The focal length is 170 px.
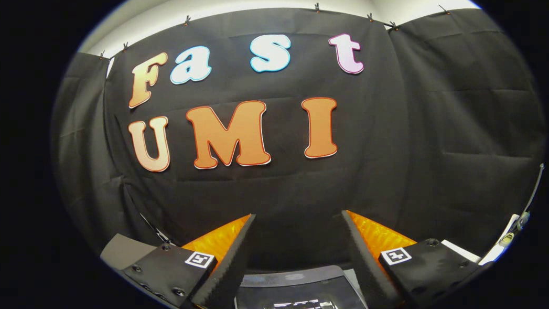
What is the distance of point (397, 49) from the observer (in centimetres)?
69.5

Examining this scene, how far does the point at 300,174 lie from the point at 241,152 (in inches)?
12.35

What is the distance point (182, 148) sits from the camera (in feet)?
2.644

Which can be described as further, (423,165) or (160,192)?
(160,192)

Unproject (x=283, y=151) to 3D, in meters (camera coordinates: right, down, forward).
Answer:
(0.042, -0.014, 0.819)

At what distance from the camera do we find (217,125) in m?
0.785

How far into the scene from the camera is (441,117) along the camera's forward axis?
23.44 inches

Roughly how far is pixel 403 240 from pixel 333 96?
0.837 meters

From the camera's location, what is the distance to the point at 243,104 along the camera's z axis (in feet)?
2.531

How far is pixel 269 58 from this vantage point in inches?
29.40

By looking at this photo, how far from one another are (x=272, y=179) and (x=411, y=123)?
0.880m

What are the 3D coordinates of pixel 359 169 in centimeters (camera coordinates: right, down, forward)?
(45.4, 9.5, 84.3)

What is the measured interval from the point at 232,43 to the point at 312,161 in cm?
84.2

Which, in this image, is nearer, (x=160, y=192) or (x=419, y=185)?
(x=419, y=185)

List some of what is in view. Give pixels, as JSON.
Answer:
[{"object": "washing machine lid", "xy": [302, 298]}]

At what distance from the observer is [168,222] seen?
3.072 feet

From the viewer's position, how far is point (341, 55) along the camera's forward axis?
0.749 m
